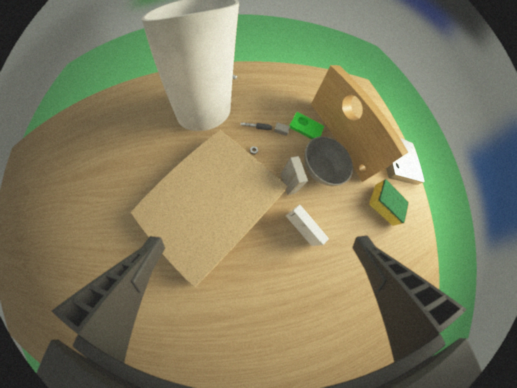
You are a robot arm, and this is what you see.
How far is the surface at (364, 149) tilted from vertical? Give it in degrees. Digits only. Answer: 0
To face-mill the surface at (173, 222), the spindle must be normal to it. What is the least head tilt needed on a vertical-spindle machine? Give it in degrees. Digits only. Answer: 0
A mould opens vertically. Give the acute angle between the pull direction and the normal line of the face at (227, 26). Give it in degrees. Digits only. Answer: 89
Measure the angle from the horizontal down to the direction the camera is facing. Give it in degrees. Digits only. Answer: 71
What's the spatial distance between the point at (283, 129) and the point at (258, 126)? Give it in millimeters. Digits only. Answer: 50
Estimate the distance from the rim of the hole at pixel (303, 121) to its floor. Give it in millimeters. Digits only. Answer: 8
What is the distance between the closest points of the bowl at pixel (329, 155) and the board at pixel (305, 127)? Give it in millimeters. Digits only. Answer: 22
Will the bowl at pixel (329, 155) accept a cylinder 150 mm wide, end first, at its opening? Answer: No
